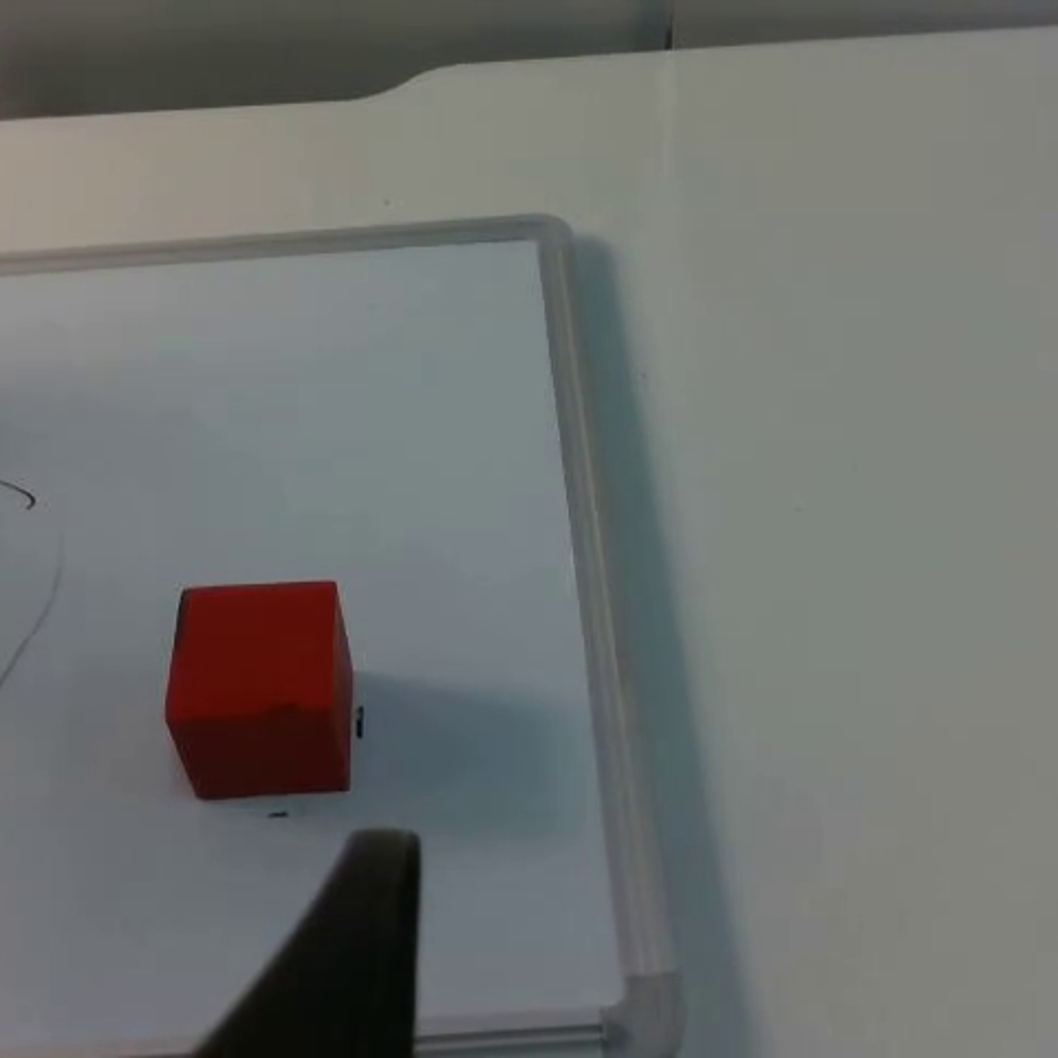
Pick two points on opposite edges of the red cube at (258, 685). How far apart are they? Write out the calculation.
True span ≈ 6.7 cm
Endpoints: (254, 584), (264, 793)
Apparent span = √((264 − 254)² + (793 − 584)²) = 209 px
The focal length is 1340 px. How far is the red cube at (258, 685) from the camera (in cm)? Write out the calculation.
Distance = focal length × true span ÷ apparent span = 1340 × 6.7 ÷ 209 = 43.0 cm
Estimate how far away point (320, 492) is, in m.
0.523
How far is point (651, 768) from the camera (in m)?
0.438
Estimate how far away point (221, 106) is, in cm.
80.5
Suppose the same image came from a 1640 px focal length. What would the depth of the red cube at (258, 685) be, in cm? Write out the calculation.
Distance = focal length × true span ÷ apparent span = 1640 × 6.7 ÷ 209 = 52.6 cm
